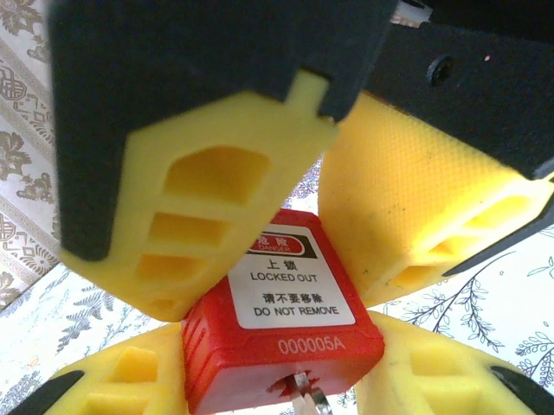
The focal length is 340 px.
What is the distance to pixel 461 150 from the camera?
0.061 m

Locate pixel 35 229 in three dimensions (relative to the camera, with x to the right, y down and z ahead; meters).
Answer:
(-0.359, 0.032, 0.491)

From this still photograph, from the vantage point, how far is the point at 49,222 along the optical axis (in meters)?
0.501

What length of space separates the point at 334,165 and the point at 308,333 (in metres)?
0.047

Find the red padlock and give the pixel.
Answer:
(285, 324)

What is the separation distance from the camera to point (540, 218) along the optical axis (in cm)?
6.4

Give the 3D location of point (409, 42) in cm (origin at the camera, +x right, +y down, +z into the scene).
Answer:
(2.9, -3.7, 7.6)

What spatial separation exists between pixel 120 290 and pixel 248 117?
0.125ft

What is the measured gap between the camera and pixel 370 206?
3.10 inches

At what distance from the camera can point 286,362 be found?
2.40 inches

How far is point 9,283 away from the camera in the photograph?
480 mm

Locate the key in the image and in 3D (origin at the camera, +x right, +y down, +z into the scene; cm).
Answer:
(305, 400), at (0.5, 3.8, 6.6)

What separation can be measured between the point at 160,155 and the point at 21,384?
1.323 ft

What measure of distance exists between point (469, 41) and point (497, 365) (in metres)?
0.062

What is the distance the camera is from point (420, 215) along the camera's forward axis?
6.7 centimetres

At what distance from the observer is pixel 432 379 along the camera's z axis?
0.060 meters

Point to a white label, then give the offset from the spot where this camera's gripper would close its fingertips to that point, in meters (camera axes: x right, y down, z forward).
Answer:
(293, 281), offset (0.001, -0.018, -0.018)

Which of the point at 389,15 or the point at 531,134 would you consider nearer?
the point at 389,15

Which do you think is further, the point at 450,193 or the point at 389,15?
the point at 450,193
